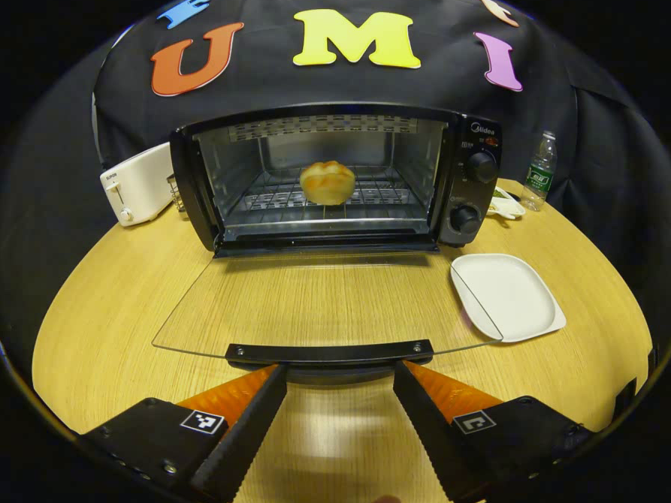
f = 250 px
### how far is it the oven @ [376, 150] to the spot @ [328, 352]
Tell me briefly.
roughly 0.389 metres

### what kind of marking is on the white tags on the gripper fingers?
black and white square pattern

### depth of the surface at [415, 221]
Answer in a sentence.
It's about 0.263 metres away.

### Farther one, the surface at [342, 215] or the oven @ [376, 150]? Tell me briefly.
The oven @ [376, 150], I'd say.

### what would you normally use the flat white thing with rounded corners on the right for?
serving or holding food

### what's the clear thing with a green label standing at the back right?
it's a plastic drink bottle.

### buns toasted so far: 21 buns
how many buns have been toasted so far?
21 buns

### Need the farther of the spot @ [328, 352] and the spot @ [506, 295] from the camera. Tell me briefly.
The spot @ [506, 295], I'd say.

